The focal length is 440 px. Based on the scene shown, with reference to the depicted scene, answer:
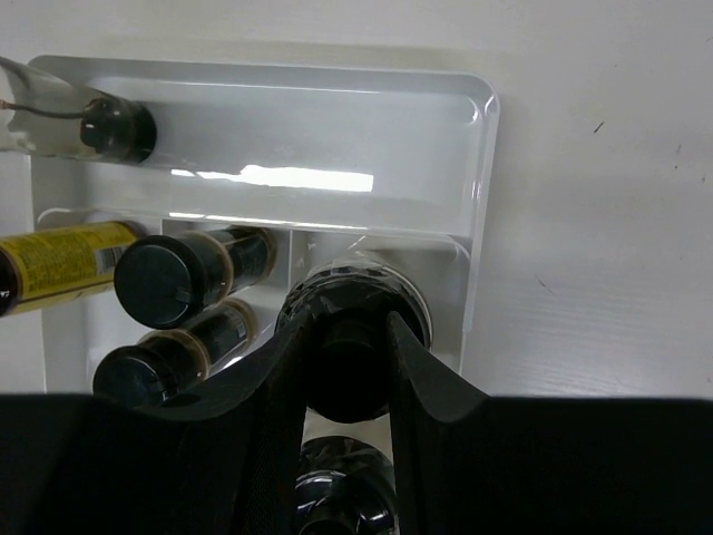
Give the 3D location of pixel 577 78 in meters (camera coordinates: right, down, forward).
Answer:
(0.123, -0.108, 0.252)

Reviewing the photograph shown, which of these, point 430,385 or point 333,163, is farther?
point 333,163

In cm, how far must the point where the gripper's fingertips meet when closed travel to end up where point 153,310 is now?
9.1

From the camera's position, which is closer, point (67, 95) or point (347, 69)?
point (67, 95)

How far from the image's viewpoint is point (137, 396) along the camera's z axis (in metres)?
0.19

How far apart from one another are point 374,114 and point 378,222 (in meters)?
0.07

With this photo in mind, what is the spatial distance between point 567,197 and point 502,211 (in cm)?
3.9

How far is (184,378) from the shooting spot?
20.3cm

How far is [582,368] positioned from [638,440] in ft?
0.91

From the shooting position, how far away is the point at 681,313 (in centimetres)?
26.4

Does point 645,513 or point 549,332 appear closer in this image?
point 645,513

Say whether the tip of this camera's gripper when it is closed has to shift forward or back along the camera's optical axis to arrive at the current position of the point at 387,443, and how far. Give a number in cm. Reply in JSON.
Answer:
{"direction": "forward", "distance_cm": 5.9}

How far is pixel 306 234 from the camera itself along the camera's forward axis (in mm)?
282

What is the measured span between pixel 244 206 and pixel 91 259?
0.302 ft

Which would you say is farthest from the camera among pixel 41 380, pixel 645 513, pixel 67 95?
pixel 41 380

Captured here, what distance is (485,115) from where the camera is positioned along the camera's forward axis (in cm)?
25.9

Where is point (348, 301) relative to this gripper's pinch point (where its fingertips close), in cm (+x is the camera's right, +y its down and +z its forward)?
(-0.1, -0.6, 0.6)

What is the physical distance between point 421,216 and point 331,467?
15.3 cm

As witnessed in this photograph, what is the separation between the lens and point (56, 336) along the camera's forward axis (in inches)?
11.27

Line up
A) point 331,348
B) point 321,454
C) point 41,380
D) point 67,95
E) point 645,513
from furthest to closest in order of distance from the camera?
point 41,380, point 67,95, point 321,454, point 331,348, point 645,513

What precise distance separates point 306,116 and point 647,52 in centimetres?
20.1

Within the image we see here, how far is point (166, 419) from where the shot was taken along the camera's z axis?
1.72 inches

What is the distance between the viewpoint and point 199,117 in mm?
280

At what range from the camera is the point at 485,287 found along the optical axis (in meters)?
0.28

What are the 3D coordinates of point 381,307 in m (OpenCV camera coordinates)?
(0.005, 0.015, 0.157)

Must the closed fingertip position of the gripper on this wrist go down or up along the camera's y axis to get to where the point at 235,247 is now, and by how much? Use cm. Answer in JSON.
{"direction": "up", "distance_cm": 2.8}

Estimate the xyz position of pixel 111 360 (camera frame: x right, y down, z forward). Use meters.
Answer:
(-0.113, 0.043, 0.193)
